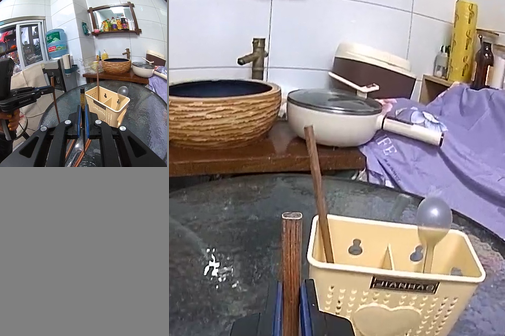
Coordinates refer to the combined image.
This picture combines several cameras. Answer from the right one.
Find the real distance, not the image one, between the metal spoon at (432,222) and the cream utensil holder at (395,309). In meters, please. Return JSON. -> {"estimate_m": 0.086}
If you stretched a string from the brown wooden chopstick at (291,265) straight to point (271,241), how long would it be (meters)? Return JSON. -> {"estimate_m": 0.413}
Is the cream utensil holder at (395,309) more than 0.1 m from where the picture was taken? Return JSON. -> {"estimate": true}
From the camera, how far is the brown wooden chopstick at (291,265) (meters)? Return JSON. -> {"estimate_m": 0.115}
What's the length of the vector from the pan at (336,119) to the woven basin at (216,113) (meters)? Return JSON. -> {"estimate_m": 0.306}
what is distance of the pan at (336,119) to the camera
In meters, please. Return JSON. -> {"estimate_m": 0.875}
